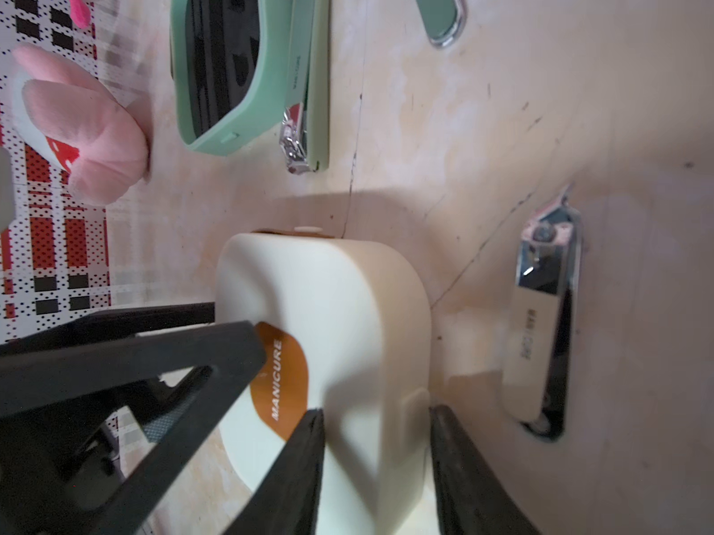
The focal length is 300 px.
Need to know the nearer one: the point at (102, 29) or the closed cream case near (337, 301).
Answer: The closed cream case near (337, 301) sits closer.
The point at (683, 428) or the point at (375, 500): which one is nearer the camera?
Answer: The point at (683, 428) is in front.
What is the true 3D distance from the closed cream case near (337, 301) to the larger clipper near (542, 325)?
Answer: They're about 5.7 cm apart.
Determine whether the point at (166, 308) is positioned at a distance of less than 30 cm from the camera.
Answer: Yes.
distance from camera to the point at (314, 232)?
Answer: Roughly 13.9 cm.
